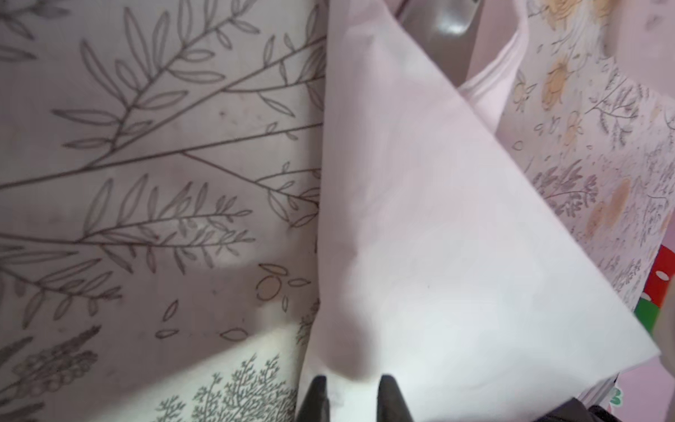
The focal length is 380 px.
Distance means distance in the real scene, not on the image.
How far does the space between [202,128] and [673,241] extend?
0.63 metres

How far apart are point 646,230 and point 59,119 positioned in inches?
18.64

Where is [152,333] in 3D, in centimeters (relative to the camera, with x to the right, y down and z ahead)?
(-4.1, 2.5, 8.8)

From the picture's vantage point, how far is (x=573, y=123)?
0.18 m

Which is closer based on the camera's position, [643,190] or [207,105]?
[207,105]

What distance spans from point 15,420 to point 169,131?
0.193 ft

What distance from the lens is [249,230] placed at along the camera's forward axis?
0.305 feet

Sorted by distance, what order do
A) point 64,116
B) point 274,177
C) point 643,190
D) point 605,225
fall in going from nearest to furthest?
point 64,116, point 274,177, point 605,225, point 643,190

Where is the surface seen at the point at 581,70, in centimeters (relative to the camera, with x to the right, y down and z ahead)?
(11.7, -6.3, 17.0)

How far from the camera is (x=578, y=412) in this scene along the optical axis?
0.16 m

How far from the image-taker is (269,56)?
0.08m

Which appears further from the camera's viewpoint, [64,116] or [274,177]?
[274,177]

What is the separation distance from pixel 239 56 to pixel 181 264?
0.04m

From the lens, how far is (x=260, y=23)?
0.08 m

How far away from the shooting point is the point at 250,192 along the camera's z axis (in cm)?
8.9

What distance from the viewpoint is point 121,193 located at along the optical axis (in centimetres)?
7.4

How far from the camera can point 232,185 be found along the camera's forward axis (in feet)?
0.28
